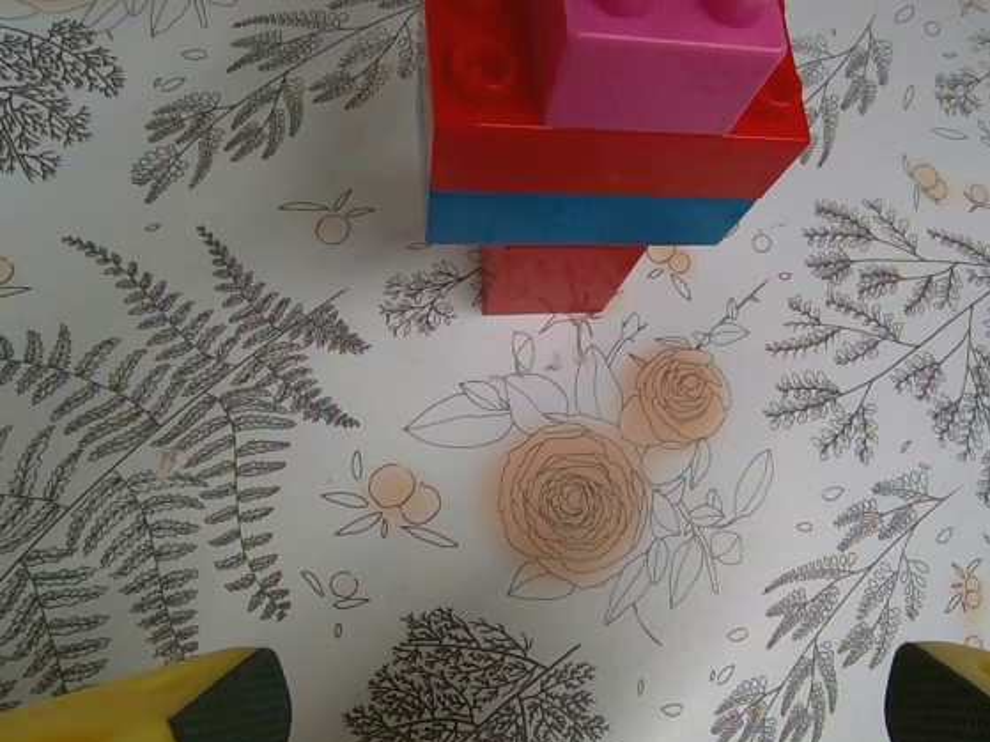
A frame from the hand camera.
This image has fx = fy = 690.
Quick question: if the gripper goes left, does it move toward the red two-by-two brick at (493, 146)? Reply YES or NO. YES
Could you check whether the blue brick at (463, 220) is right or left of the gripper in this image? left
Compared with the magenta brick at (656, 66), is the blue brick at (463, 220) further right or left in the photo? left
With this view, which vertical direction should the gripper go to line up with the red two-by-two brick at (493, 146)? up
